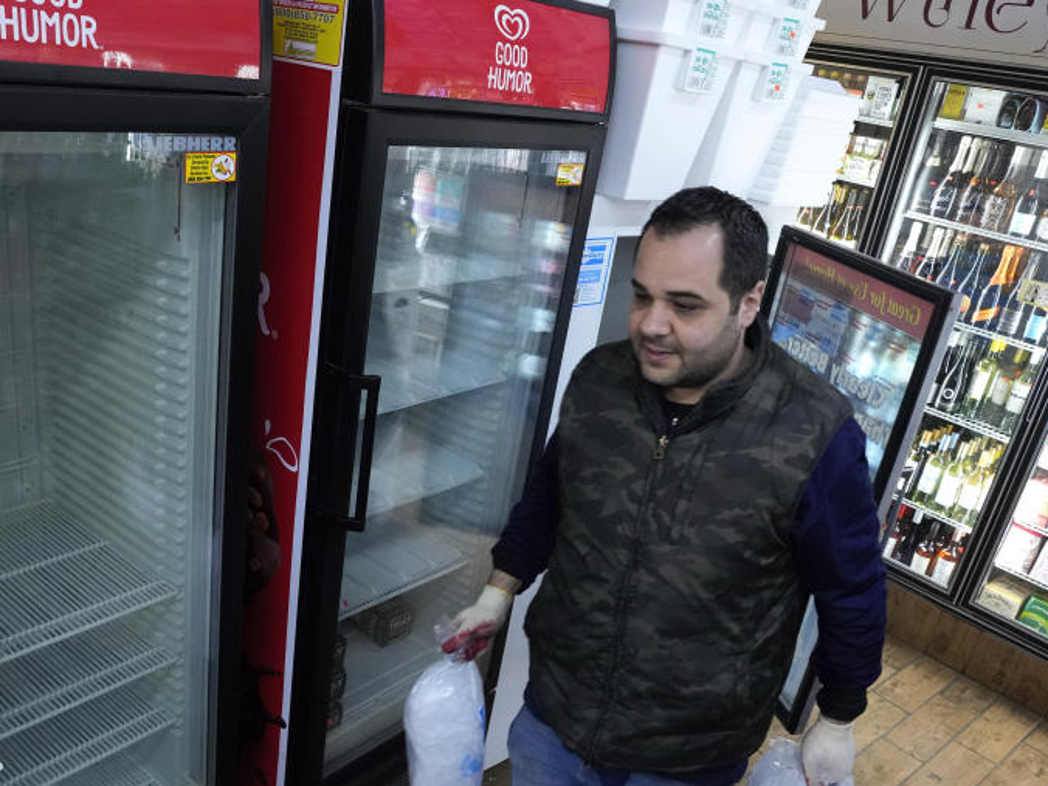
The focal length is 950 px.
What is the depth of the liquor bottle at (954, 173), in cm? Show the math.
Edges: (972, 138), (934, 217)
True size ≈ 39.7 cm
Size in pixels = √((972 - 934)² + (217 - 138)²) = 88 px
Depth = focal length · true size / size in pixels = 950 · 39.7 / 88 = 428.6 cm
